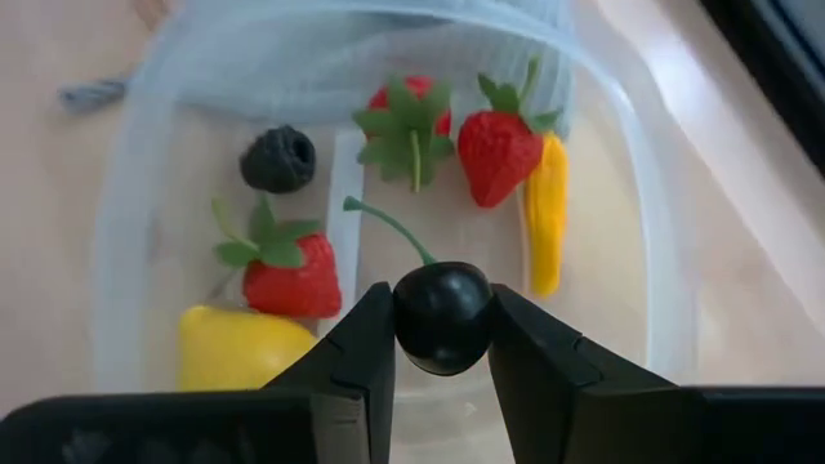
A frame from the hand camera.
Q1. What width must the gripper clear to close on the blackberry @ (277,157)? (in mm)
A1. Just about 26 mm.

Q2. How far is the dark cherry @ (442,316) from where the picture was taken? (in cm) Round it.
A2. I'd estimate 9 cm.

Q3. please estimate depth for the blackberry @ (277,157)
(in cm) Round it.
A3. Roughly 14 cm from the viewpoint.

